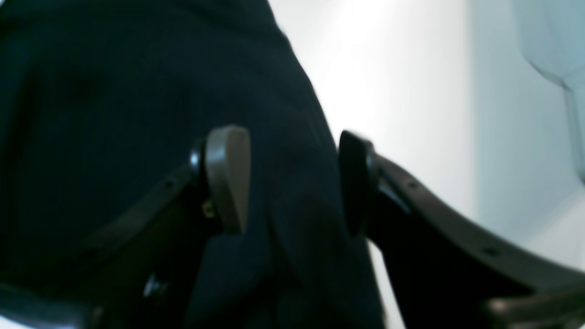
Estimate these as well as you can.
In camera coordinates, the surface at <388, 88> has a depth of 21.6 cm.
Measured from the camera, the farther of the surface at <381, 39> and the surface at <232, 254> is the surface at <381, 39>.
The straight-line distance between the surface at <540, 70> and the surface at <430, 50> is 12.6 cm.
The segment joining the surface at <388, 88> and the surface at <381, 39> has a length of 4.8 cm.
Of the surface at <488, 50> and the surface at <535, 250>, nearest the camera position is the surface at <535, 250>.
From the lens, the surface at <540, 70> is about 25.2 cm away.
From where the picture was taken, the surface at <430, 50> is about 23.3 cm away.
